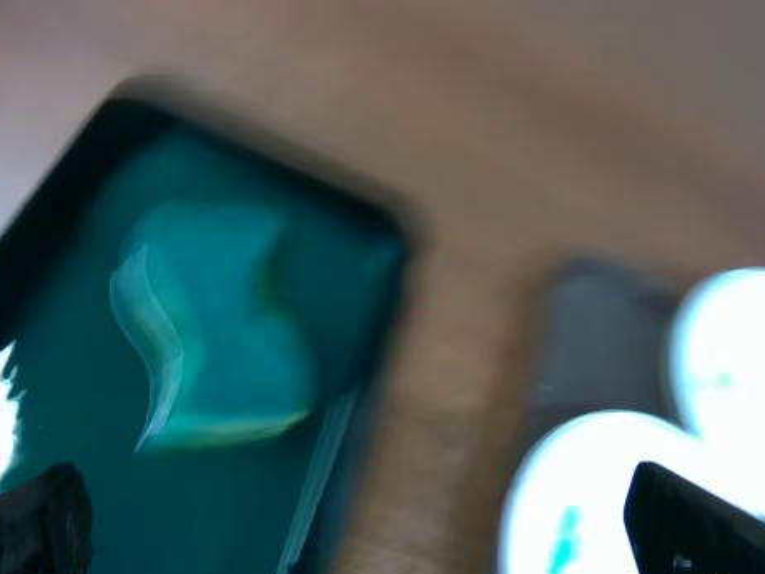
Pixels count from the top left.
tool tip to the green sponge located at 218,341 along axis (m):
0.17
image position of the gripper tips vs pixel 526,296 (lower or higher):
lower
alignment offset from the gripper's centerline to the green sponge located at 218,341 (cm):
left 7; down 7
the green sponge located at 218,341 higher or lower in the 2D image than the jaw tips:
higher
